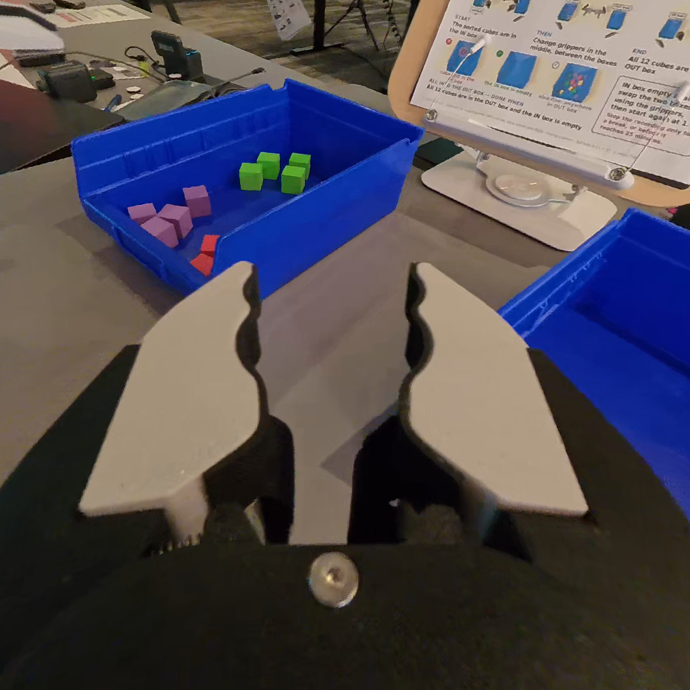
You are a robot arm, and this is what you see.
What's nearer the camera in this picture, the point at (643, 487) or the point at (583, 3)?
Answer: the point at (643, 487)
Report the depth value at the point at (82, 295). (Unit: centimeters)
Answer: 37 cm
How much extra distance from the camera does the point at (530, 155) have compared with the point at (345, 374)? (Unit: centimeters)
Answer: 6 cm
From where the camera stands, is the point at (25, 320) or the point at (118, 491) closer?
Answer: the point at (118, 491)
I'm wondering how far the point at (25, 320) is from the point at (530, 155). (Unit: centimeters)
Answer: 49 cm
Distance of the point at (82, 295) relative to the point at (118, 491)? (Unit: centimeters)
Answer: 38 cm
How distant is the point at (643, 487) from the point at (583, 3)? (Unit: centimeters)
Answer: 49 cm
